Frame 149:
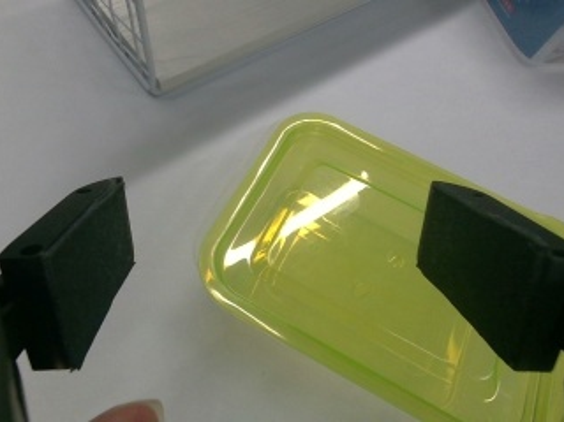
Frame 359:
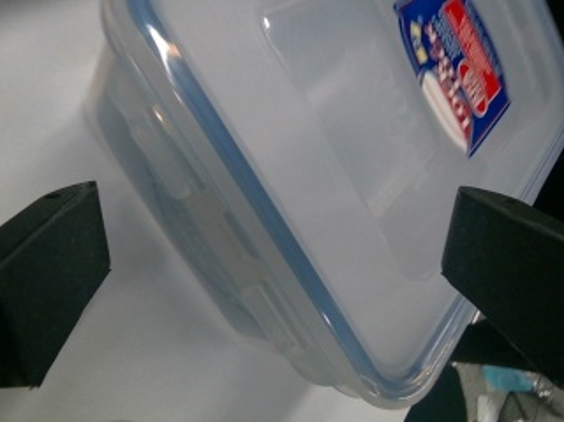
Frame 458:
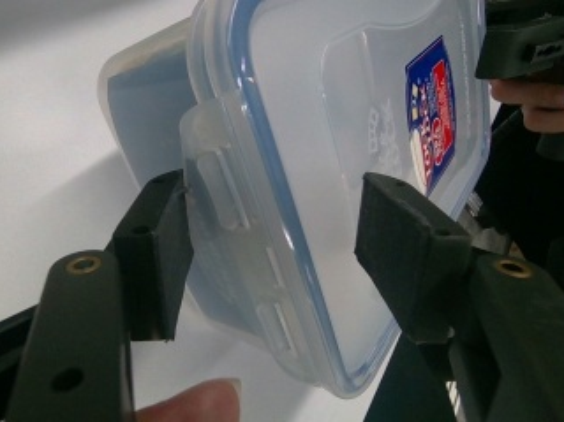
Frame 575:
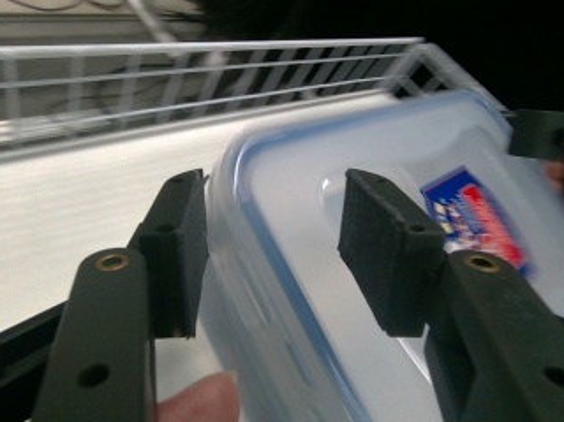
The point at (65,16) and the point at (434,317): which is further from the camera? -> The point at (65,16)
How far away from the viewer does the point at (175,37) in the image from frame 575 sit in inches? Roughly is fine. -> 71 inches
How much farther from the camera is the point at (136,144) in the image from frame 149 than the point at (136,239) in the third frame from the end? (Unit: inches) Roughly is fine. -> 4 inches
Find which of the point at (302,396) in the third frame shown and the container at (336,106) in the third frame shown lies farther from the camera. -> The point at (302,396) in the third frame shown
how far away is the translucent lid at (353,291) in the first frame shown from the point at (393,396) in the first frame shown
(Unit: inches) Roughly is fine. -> 2 inches
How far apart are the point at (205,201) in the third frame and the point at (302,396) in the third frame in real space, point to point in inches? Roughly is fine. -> 5 inches
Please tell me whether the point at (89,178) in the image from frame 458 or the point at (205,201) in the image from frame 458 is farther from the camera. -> The point at (89,178) in the image from frame 458
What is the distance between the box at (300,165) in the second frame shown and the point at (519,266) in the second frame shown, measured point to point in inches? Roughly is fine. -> 2 inches
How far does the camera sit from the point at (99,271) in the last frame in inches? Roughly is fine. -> 3 inches
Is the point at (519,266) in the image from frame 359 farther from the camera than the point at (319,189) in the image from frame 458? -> Nope
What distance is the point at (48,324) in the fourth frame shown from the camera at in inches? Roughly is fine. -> 3 inches
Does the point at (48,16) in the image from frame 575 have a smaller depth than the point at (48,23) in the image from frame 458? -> Nope
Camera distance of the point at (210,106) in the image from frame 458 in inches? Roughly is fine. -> 3 inches
